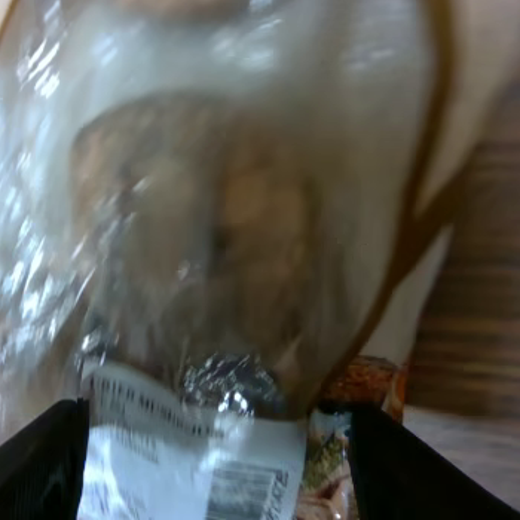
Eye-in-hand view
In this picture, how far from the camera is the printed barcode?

Maybe 3.8 in.

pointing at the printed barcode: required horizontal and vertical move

Shift it 0.2 in to the right and 0.5 in down.

